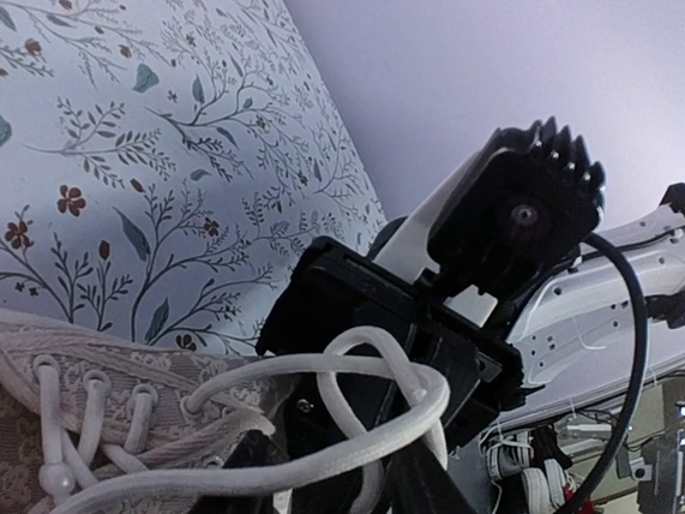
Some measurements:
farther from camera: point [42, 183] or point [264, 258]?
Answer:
Point [264, 258]
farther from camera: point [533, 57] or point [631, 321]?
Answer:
Point [533, 57]
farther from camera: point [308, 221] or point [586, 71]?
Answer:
Point [586, 71]
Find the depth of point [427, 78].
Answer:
637 millimetres
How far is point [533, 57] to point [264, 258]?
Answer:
572 millimetres
